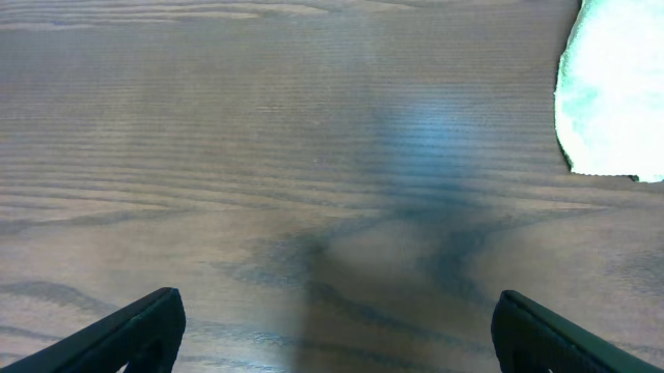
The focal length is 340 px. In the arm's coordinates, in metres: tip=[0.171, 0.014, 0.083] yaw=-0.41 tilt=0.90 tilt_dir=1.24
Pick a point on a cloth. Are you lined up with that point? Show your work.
Cloth: pixel (609, 89)
Spot straight below the gripper: (348, 325)
Error right in the picture: about 0.171 m
Error up in the picture: about 0.143 m
Picture right, in the arm's axes = (cos(yaw), sin(yaw)) = (cos(-0.41), sin(-0.41)) = (0.917, -0.399)
Picture up, in the arm's axes = (-sin(yaw), cos(yaw)) = (0.399, 0.917)
Move = error right * picture right + error up * picture up = 0.171 * (0.917, -0.399) + 0.143 * (0.399, 0.917) = (0.214, 0.063) m
New position = tip + move = (0.171, 0.014) + (0.214, 0.063) = (0.385, 0.077) m
Length of the move = sqrt(0.214^2 + 0.063^2) = 0.223 m
Lined up (within 0.02 m)? 0.223 >= 0.02, so no
